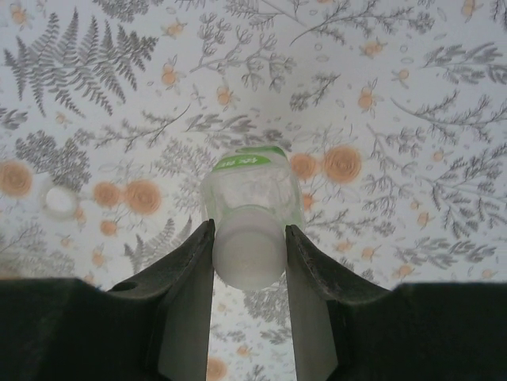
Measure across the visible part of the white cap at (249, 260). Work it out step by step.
Physical span: about 3.6 cm
Edges: (249, 208), (249, 290)
Span in the image = 290 - 208 = 82 px
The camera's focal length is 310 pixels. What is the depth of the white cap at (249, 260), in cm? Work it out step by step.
Distance from the camera = focal length * physical span / span in the image = 310 * 3.6 / 82 = 13.6 cm
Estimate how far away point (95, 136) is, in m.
0.326
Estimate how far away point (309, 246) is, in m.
0.110
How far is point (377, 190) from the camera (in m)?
0.326
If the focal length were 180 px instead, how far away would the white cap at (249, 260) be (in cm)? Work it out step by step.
Distance from the camera = focal length * physical span / span in the image = 180 * 3.6 / 82 = 7.9 cm
